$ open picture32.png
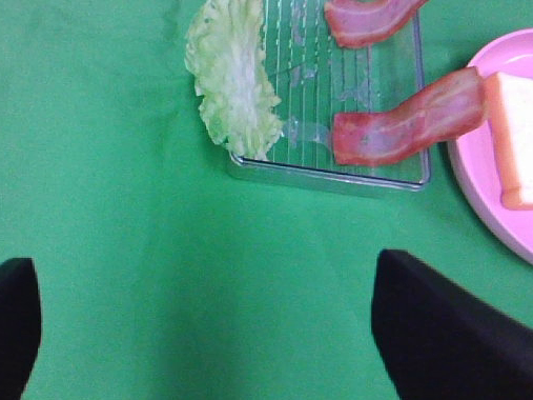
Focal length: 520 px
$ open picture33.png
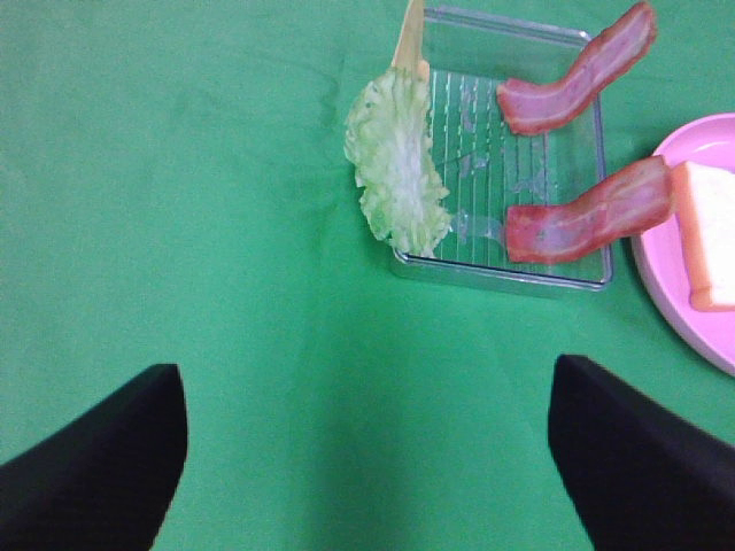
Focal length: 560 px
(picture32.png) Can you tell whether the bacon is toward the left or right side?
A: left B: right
B
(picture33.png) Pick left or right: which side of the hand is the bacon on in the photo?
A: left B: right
B
